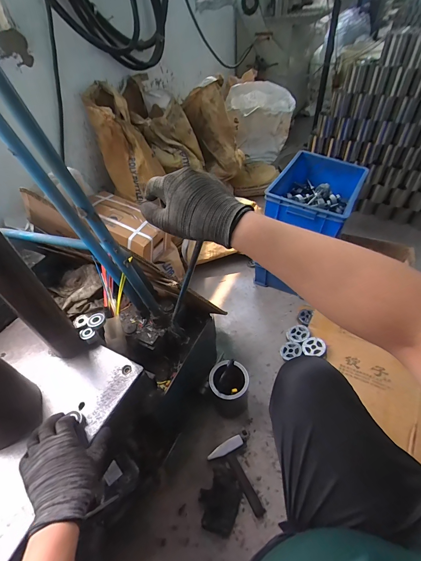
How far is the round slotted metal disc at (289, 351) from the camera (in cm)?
99.1
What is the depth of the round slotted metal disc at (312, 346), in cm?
98.0
